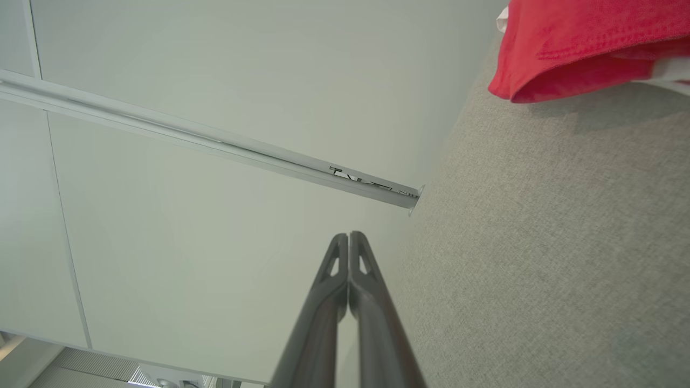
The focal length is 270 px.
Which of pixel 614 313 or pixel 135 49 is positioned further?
pixel 135 49

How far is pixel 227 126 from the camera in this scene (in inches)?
27.19

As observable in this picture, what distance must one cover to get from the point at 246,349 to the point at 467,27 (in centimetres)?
129.0

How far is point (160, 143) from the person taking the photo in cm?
71.1

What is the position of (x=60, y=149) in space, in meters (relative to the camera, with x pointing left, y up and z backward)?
(0.791, 0.185, -0.715)

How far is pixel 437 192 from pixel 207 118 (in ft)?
2.006

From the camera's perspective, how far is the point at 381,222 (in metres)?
0.825

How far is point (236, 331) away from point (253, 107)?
2.733 ft

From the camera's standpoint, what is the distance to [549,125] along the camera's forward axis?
20.2 cm

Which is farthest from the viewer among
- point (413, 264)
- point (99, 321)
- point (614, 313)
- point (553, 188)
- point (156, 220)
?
point (99, 321)

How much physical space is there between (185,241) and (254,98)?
51.1cm

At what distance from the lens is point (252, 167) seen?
0.744 m

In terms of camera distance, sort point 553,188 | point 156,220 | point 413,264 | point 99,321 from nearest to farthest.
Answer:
point 553,188
point 413,264
point 156,220
point 99,321

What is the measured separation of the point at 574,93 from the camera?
0.149m

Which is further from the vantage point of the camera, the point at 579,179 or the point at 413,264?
the point at 413,264

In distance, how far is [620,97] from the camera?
0.151 meters

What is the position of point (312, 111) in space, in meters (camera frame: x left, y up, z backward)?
(0.077, 0.265, -0.674)

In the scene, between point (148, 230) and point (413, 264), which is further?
point (148, 230)

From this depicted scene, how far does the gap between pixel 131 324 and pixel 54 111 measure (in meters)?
0.797

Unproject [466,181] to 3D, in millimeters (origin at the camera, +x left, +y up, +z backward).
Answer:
(-139, 38, -295)

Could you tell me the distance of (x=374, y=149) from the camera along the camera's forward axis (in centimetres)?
71.9

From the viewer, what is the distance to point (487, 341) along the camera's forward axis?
7.91 inches

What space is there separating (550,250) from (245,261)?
2.827 ft
